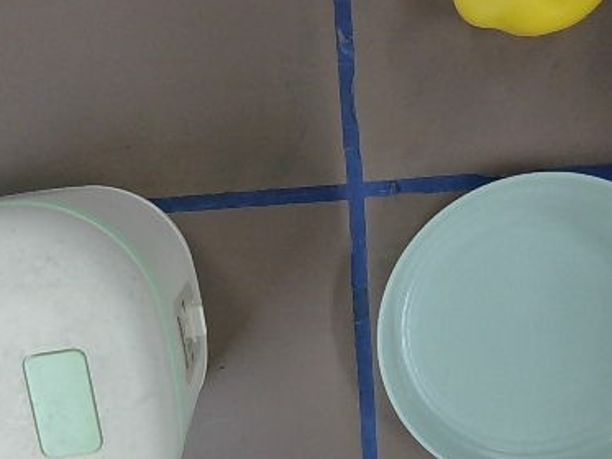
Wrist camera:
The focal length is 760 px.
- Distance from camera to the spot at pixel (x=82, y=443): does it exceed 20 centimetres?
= yes
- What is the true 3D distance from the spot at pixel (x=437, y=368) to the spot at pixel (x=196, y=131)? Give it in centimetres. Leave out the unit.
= 21.3
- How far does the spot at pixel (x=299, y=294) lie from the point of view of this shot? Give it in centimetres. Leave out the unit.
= 48.9
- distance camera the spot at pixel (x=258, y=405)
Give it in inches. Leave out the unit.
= 19.7
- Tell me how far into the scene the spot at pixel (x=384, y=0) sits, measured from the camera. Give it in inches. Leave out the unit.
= 18.2
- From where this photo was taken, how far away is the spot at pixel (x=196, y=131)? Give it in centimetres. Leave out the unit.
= 47.4
